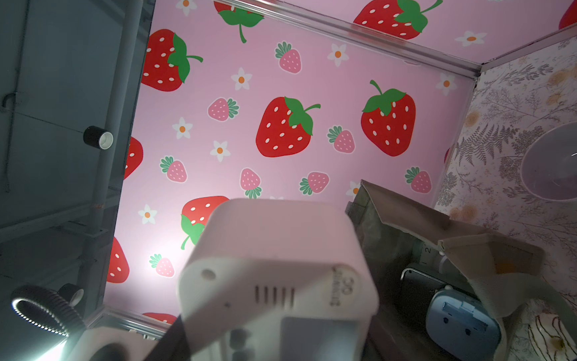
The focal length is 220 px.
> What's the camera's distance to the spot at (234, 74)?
66.8 cm
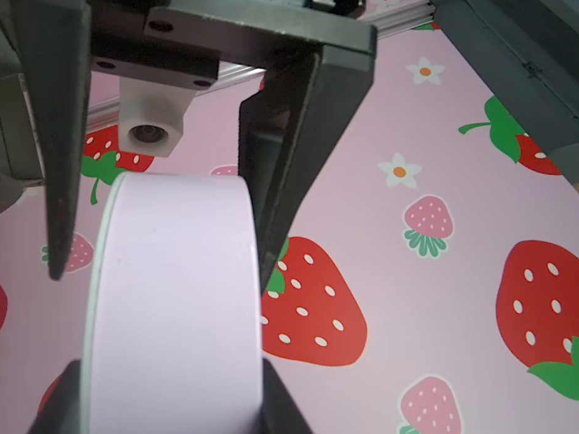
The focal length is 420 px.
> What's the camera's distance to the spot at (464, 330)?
66.4 cm
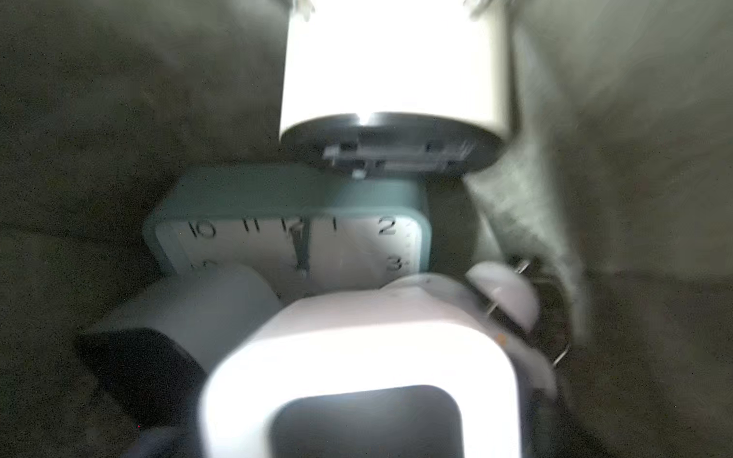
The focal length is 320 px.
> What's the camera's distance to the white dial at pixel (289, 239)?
17.1 cm
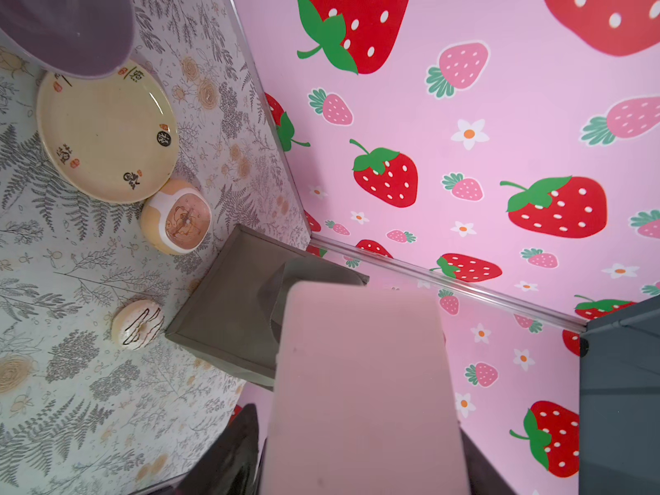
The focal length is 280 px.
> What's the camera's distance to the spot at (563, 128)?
40.6 cm
